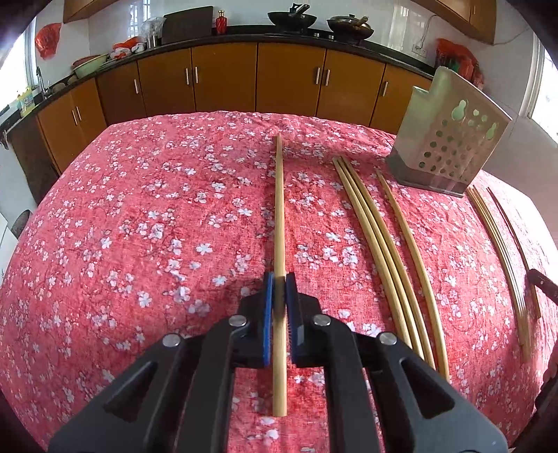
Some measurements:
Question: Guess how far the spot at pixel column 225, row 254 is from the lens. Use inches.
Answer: 5.6

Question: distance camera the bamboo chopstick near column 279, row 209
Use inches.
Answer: 6.5

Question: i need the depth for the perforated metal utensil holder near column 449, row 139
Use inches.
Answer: 6.3

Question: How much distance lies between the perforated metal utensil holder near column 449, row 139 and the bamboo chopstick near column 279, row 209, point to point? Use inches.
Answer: 7.8

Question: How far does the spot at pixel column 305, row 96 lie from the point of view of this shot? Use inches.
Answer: 44.0

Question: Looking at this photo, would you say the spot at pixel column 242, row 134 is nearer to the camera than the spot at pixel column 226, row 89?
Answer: Yes.

